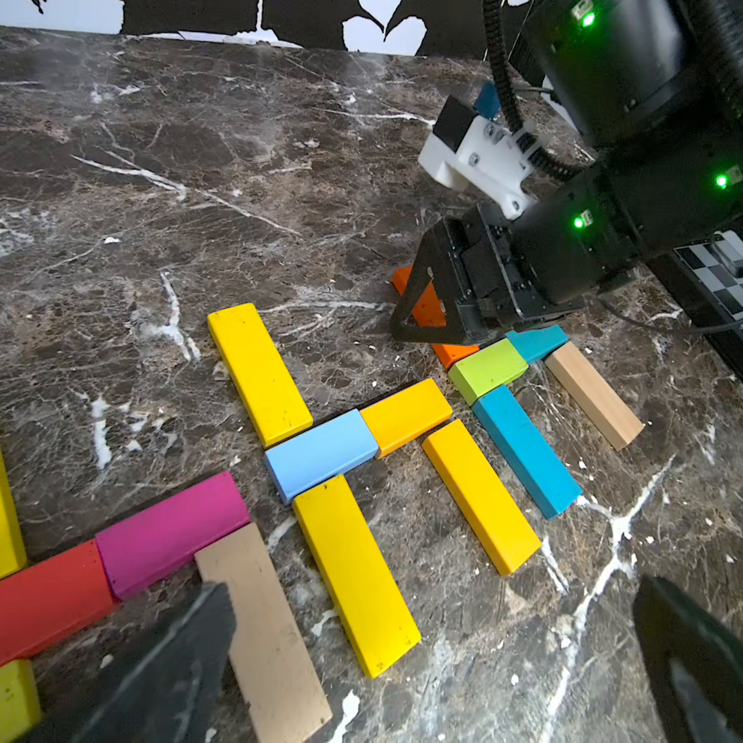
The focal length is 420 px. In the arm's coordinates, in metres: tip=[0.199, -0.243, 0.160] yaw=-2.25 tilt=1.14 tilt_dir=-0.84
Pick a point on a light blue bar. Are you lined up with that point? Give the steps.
Light blue bar: at (324, 453)
Where the gripper would land if it went straight down: (329, 651)
Gap right in the picture ≈ -0.018 m
Gap up in the picture ≈ 0.089 m
Picture right, in the arm's axes = (cos(yaw), sin(yaw)) = (cos(-2.25), sin(-2.25)) = (-0.628, -0.778)
Picture up, in the arm's axes = (-sin(yaw), cos(yaw)) = (0.778, -0.628)
Move = gap right × picture right + gap up × picture up = -0.018 × (-0.628, -0.778) + 0.089 × (0.778, -0.628) = (0.081, -0.042) m
Target = tip + move = (0.199, -0.243) + (0.081, -0.042) = (0.280, -0.285) m
Distance to move = √(0.081² + (-0.042)²) = 0.091 m
Lined up (within 0.02 m)? 0.091 ≥ 0.02, so no
